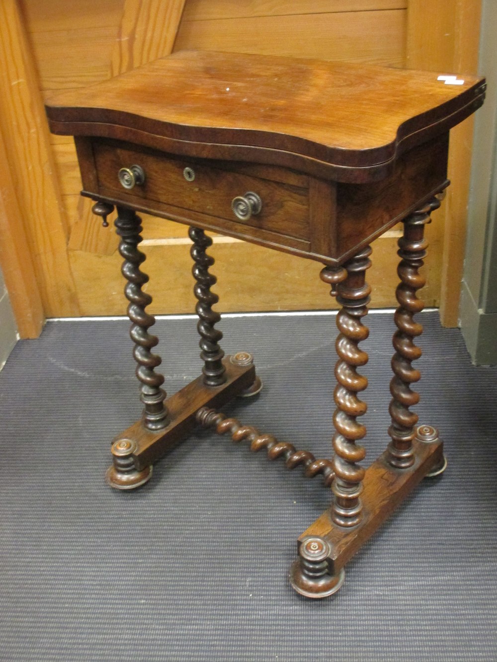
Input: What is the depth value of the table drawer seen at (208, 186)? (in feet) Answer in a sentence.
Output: The distance from the camera to the table drawer seen at (208, 186) comes out to 5.1 ft.
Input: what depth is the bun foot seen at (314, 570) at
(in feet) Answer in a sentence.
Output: The distance from the camera to the bun foot seen at (314, 570) comes out to 5.5 ft.
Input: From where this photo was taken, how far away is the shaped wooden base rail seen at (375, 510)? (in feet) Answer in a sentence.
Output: The shaped wooden base rail seen at (375, 510) has a depth from the camera of 5.7 ft.
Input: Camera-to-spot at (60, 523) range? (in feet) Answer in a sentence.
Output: Measured from the camera, the spot at (60, 523) is 6.2 ft away.
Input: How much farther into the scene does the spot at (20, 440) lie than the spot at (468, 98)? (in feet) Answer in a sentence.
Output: Along the optical axis, the spot at (20, 440) is offset behind the spot at (468, 98) by 1.8 ft.
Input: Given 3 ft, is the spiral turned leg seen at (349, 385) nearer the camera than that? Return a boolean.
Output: false
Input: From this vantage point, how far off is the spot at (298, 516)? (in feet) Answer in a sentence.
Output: The image puts the spot at (298, 516) at a depth of 6.1 ft.
